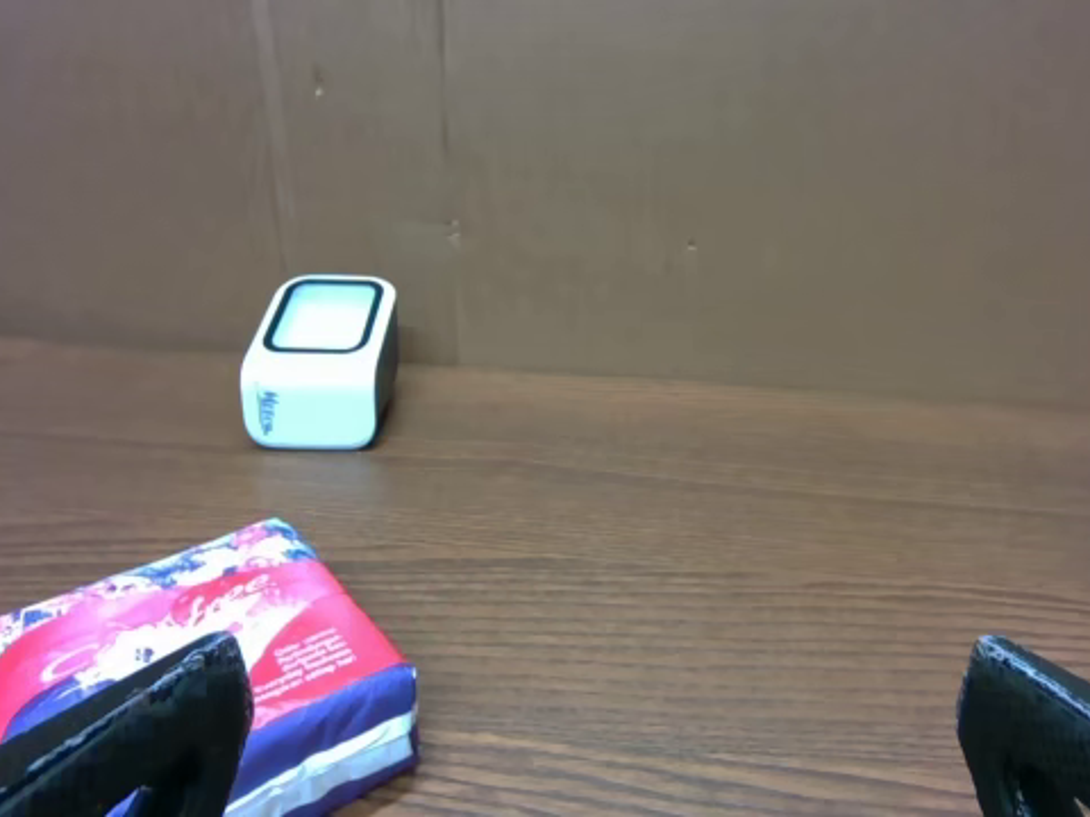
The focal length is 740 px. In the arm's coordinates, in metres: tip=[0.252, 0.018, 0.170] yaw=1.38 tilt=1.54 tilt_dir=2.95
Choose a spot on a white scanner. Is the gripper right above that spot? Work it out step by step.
White scanner: pixel (319, 361)
Spot straight below the gripper: below the picture
Error right in the picture ≈ -0.186 m
Error up in the picture ≈ 0.383 m
Picture right, in the arm's axes = (cos(yaw), sin(yaw)) = (cos(1.38), sin(1.38)) = (0.190, 0.982)
Picture up, in the arm's axes = (-sin(yaw), cos(yaw)) = (-0.982, 0.190)
Move = error right × picture right + error up × picture up = -0.186 × (0.190, 0.982) + 0.383 × (-0.982, 0.190) = (-0.411, -0.110) m
Target = tip + move = (0.252, 0.018) + (-0.411, -0.110) = (-0.159, -0.092) m
Distance to move = √((-0.411)² + (-0.110)²) = 0.425 m
Lined up (within 0.02 m)? 0.425 ≥ 0.02, so no
